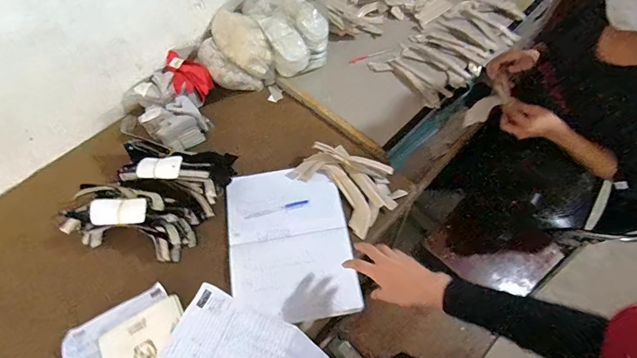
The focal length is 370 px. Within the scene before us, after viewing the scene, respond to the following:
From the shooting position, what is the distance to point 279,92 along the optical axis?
984 mm

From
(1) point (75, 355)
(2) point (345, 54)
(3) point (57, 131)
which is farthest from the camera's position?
(2) point (345, 54)

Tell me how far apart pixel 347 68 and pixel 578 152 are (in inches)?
24.40

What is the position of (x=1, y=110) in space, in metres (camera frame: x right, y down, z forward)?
(-0.658, -0.143, 0.767)

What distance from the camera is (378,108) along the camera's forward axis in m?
0.993

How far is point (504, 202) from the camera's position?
100.7 centimetres

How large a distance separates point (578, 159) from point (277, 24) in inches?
33.00

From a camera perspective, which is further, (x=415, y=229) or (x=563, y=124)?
(x=415, y=229)

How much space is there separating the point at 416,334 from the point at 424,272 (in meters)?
0.408

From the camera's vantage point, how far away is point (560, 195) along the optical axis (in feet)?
3.279

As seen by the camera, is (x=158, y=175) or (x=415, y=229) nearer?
(x=158, y=175)

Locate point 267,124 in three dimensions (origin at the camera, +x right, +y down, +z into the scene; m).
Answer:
(-0.131, -0.140, 0.953)

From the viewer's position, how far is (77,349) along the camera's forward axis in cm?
66.9

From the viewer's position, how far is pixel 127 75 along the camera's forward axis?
894mm

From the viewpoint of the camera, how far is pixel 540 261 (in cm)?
103.9

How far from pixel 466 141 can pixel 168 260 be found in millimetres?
781

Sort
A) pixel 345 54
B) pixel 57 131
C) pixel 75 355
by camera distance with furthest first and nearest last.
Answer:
1. pixel 345 54
2. pixel 57 131
3. pixel 75 355

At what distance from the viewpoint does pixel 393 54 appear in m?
1.032

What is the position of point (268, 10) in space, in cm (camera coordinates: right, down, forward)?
(-13.4, -44.8, 98.0)

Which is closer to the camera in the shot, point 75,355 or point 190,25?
point 75,355

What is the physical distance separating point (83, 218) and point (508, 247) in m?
1.051

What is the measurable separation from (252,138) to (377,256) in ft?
1.533

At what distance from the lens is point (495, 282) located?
3.389ft
